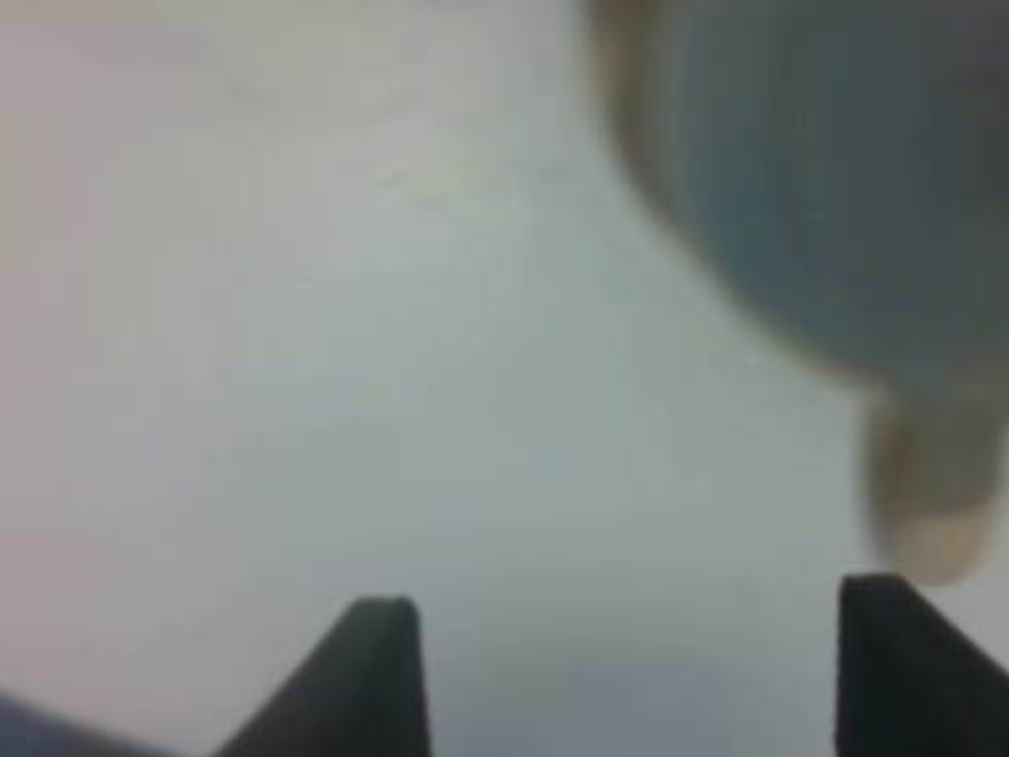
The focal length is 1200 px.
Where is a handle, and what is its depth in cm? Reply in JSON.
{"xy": [936, 456], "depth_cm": 21.4}
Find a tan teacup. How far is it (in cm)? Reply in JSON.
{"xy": [904, 84], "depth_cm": 18.7}
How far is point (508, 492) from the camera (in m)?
0.22
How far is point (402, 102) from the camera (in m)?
0.20
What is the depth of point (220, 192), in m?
0.21
